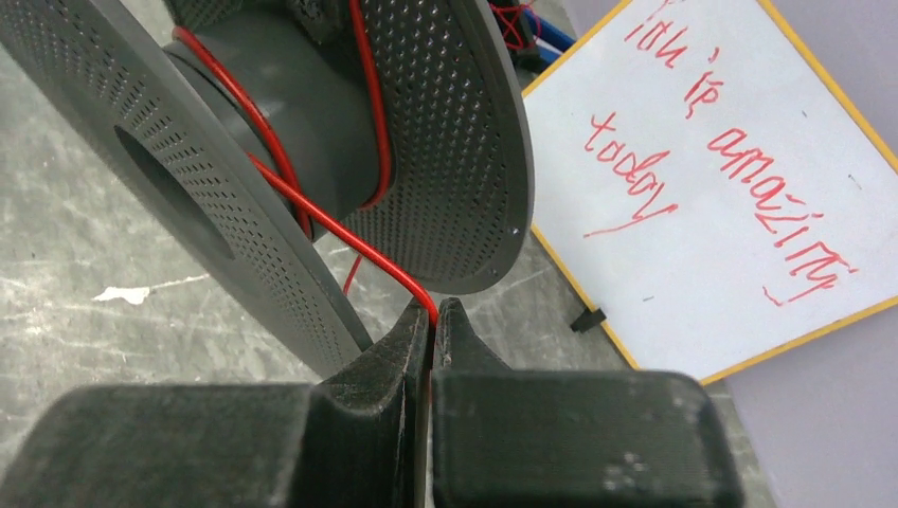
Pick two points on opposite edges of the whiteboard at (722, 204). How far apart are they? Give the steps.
Real size ≈ 34.7 cm
Opposite edges: (593, 29), (818, 335)
Size in the image = √((818 − 593)² + (335 − 29)²) = 380 px
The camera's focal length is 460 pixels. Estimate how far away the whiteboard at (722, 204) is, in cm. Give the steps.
Depth = focal length × real size / size in the image = 460 × 34.7 / 380 = 42.0 cm
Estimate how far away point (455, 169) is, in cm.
14.9
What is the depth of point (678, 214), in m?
0.44
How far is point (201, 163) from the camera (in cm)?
10.6
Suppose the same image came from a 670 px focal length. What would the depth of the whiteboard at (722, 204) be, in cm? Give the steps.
Depth = focal length × real size / size in the image = 670 × 34.7 / 380 = 61.2 cm
